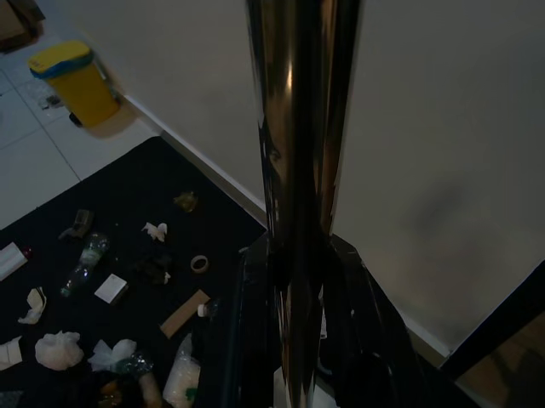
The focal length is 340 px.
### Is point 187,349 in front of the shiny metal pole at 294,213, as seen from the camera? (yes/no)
No

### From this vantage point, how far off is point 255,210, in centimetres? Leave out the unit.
102.0

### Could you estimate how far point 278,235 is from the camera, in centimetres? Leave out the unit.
8.7

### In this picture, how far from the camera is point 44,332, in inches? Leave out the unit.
36.0

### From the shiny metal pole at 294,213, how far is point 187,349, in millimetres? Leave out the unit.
792

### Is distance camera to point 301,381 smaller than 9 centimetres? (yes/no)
No

